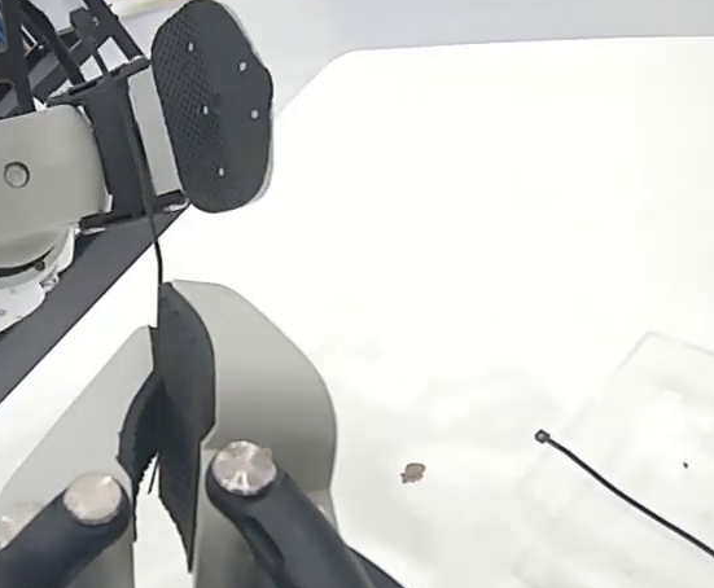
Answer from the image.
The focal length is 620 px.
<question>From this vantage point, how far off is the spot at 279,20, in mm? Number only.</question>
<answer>2808</answer>
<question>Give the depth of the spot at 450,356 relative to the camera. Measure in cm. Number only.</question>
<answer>39.2</answer>
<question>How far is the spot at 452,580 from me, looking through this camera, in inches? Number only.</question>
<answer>12.1</answer>
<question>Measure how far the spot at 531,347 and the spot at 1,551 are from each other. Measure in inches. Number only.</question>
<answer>13.2</answer>
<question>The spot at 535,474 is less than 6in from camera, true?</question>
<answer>No.</answer>
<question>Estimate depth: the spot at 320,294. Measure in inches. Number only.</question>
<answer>18.7</answer>
